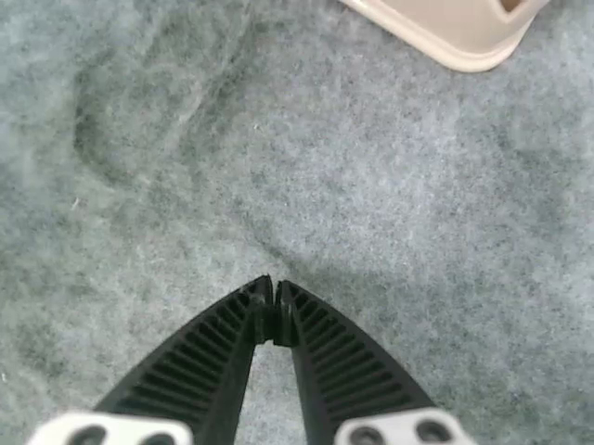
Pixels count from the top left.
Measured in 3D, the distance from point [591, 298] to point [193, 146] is 14.5 cm.
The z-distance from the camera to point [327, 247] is 14.2 cm.
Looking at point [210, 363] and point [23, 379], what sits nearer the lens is point [210, 363].
